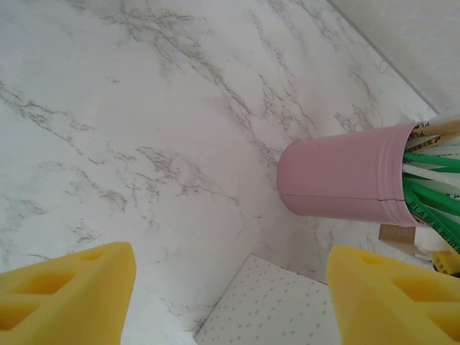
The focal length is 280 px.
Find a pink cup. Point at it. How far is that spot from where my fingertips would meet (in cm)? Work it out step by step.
Where the fingertips would meet: pixel (231, 259), depth ≈ 9.5 cm
Pink cup: pixel (343, 176), depth ≈ 28.6 cm
Forward = object depth − fingertip depth = 28.6 − 9.5 = 19.1 cm
Right of the fingertips ≈ 11.7 cm
Down from the fingertips ≈ -2.5 cm
Total distance = √(forward² + right² + down²) = √(19.1² + 11.7² + (-2.5)²) = 22.5 cm
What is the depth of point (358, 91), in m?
0.476
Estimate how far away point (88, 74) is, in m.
0.250
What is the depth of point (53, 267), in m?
0.073
